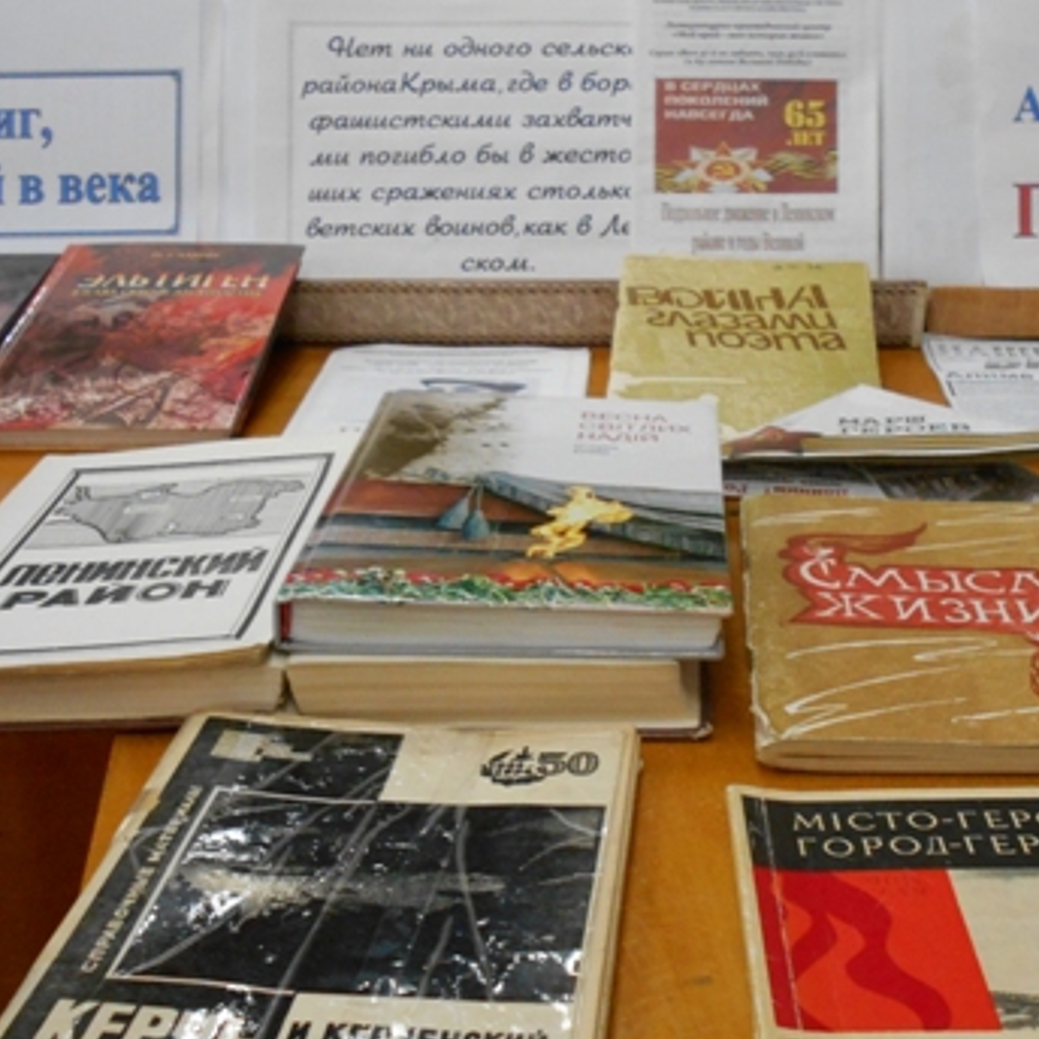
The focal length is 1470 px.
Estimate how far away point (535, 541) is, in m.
0.582
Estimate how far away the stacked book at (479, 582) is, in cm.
59.4
